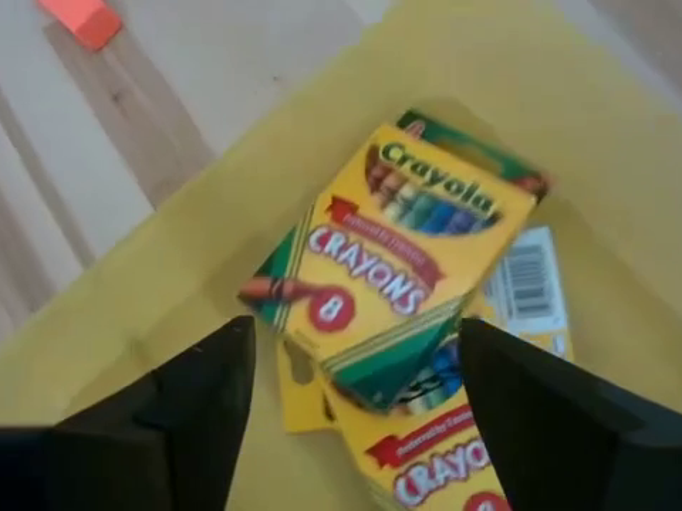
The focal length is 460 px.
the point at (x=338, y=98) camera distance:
8.5in
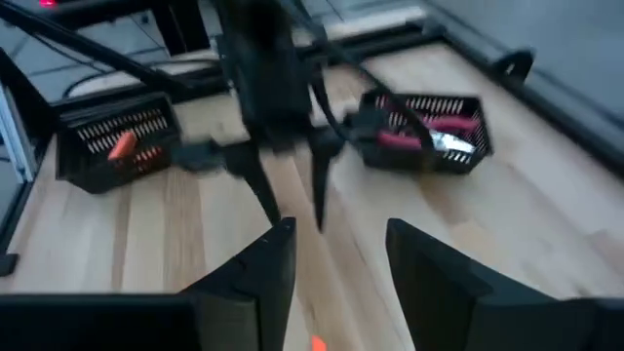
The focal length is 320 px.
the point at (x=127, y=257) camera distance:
14.0in
